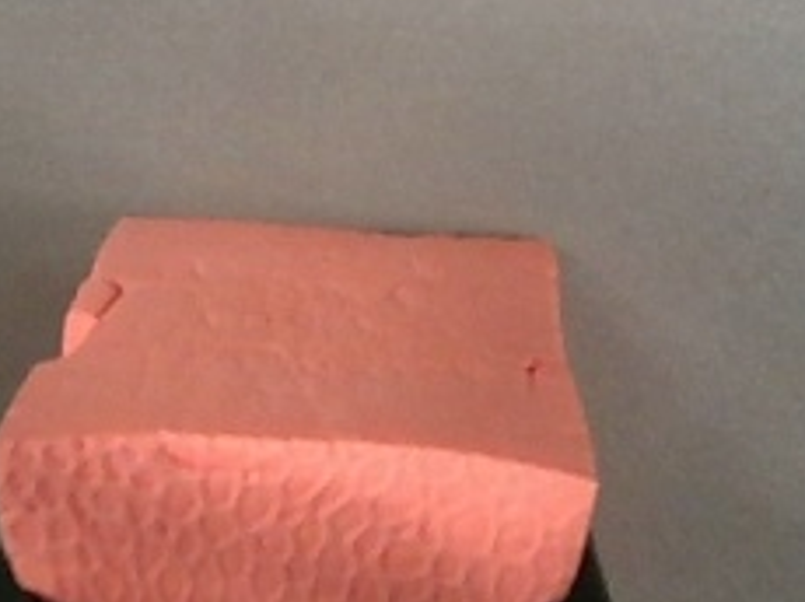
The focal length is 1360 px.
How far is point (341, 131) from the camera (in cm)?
18.0
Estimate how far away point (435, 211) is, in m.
0.18
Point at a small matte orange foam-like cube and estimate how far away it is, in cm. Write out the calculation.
Pixel: (295, 474)
Opposite edges: (17, 572), (558, 596)
Apparent span = √((558 - 17)² + (596 - 572)²) = 542 px
True span ≈ 5.4 cm
Distance from the camera = focal length × true span / apparent span = 1360 × 5.4 / 542 = 13.5 cm
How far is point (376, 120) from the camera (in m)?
0.18
